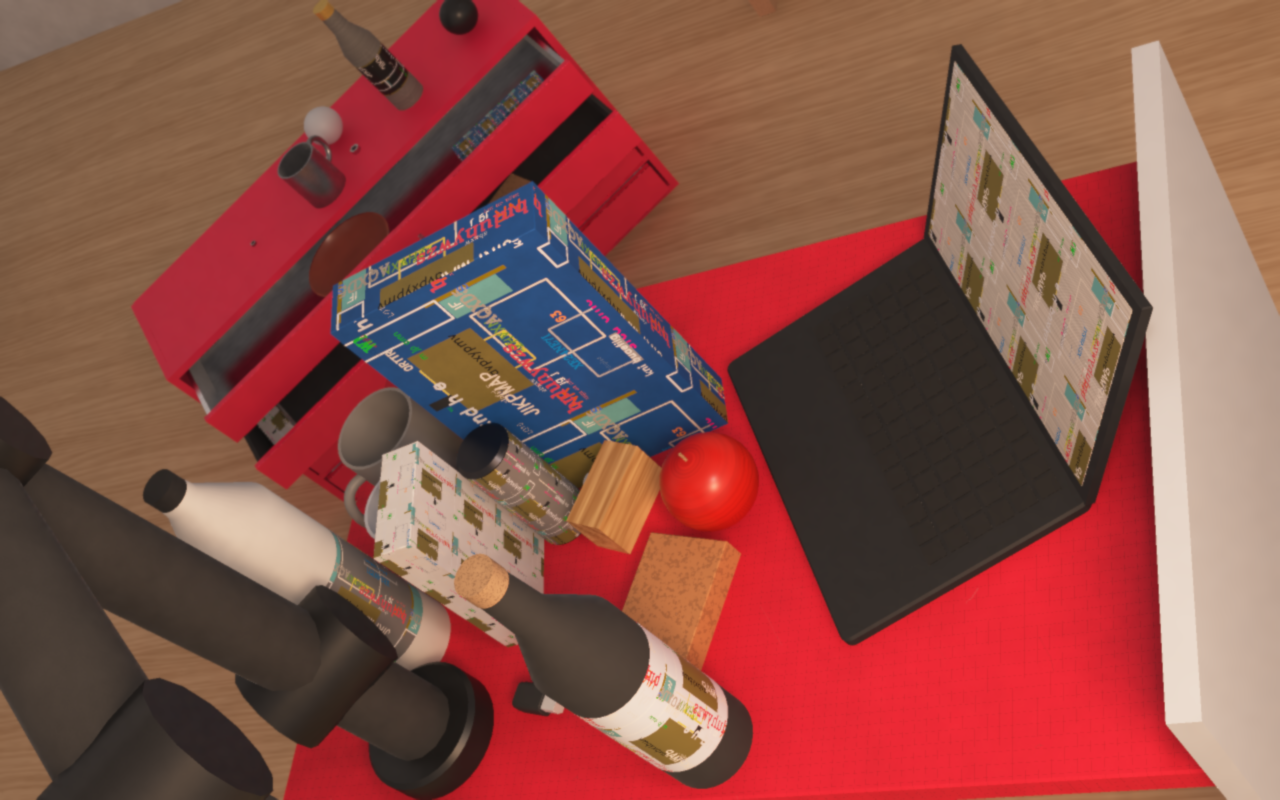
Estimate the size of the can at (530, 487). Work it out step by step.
Physical span ~ 11.4 cm
Edge pixels: (465, 437), (567, 516)
Span in pixels = sqrt((567 - 465)**2 + (516 - 437)**2) = 129 px
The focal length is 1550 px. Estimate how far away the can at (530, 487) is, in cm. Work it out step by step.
Distance from the camera = focal length * physical span / span in pixels = 1550 * 11.4 / 129 = 137.0 cm
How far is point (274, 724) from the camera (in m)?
1.169
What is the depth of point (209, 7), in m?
4.378
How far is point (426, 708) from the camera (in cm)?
126.3
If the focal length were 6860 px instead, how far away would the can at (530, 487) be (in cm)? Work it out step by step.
Distance from the camera = focal length * physical span / span in pixels = 6860 * 11.4 / 129 = 606.2 cm
